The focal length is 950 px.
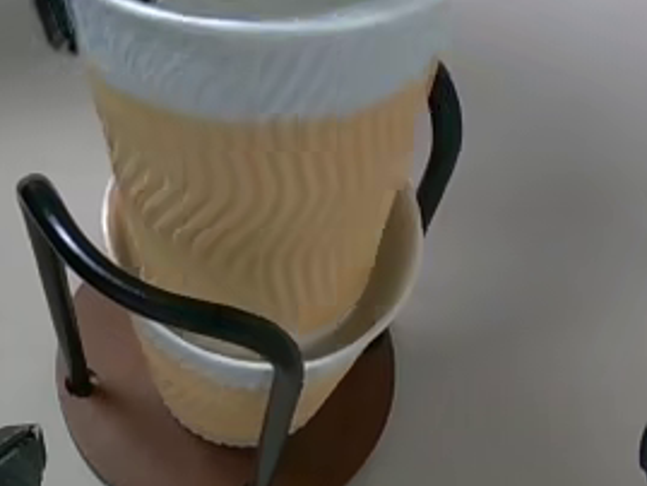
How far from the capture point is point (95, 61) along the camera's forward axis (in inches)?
6.10

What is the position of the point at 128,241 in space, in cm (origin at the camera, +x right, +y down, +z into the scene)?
(-4.3, 0.0, 21.1)

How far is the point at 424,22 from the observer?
15.1cm

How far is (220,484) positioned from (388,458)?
5.1 cm

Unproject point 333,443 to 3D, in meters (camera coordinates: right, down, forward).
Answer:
(0.003, 0.059, 0.276)

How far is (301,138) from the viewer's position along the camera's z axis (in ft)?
0.515

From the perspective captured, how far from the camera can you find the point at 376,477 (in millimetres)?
278

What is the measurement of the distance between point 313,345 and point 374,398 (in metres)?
0.075

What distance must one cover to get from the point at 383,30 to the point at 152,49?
1.36 inches

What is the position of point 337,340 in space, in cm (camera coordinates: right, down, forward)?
(0.3, 2.2, 21.7)

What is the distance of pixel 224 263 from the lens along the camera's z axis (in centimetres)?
18.3

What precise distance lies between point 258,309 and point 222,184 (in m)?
0.039

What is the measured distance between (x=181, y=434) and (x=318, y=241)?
0.372ft

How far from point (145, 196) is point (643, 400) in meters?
0.194

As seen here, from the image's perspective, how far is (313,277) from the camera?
0.192 meters

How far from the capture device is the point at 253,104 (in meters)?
0.150

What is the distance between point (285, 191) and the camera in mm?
167

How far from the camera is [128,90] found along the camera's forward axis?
0.153 m
